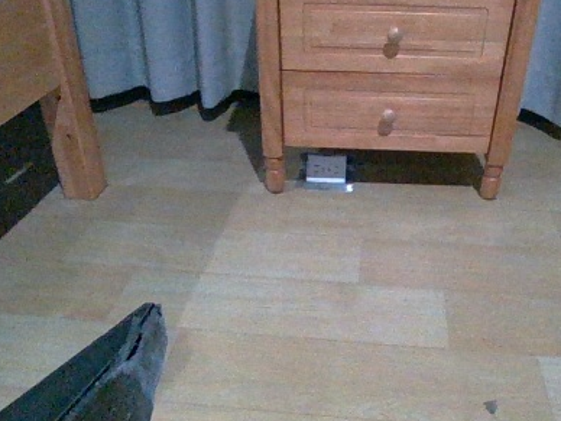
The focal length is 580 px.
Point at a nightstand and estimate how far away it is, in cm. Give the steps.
Pixel: (396, 7)
Edges: (258, 41), (528, 50)
Apparent span = √((528 − 258)² + (50 − 41)²) = 270 px
True span ≈ 44.2 cm
Depth = focal length × true span / apparent span = 580 × 44.2 / 270 = 94.9 cm
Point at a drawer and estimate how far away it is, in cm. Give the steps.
Pixel: (339, 26)
Edges: (281, 24), (508, 32)
Apparent span = √((508 − 281)² + (32 − 24)²) = 227 px
True span ≈ 36.8 cm
Depth = focal length × true span / apparent span = 580 × 36.8 / 227 = 94.0 cm
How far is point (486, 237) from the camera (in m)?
1.021
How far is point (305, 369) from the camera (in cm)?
75.8
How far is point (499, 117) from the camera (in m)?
1.006
